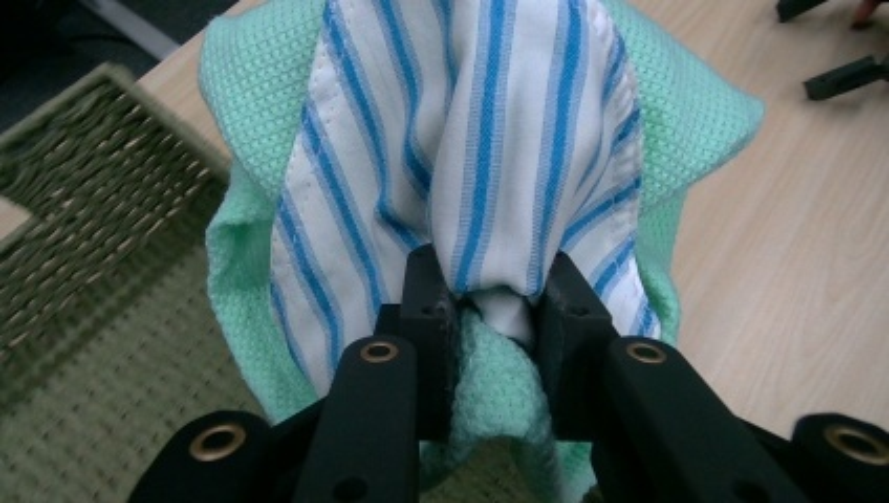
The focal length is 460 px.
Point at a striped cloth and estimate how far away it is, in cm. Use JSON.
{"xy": [468, 145], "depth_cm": 8.3}
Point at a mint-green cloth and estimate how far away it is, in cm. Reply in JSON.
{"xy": [701, 116], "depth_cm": 11.0}
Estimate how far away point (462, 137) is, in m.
0.08
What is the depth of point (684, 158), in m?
0.10
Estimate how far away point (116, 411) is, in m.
0.28
